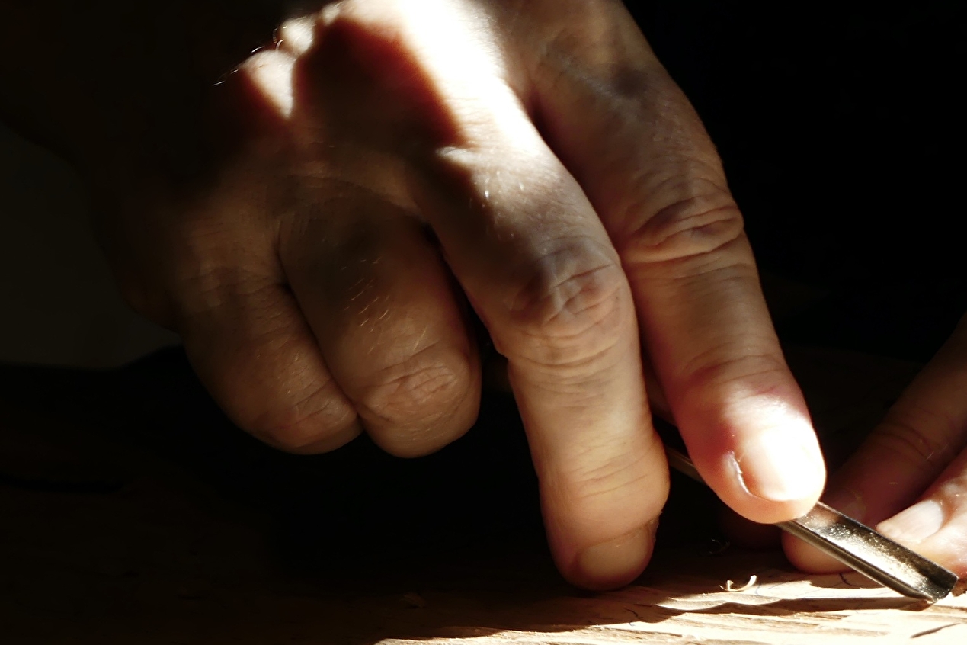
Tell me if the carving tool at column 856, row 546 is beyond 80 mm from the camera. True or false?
True
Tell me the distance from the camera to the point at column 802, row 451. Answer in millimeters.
203
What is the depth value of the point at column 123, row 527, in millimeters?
252
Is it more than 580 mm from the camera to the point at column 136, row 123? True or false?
False
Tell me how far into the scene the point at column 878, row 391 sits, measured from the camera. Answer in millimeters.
267
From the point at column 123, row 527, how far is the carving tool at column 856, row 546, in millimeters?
142
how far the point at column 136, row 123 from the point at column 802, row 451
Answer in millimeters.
133
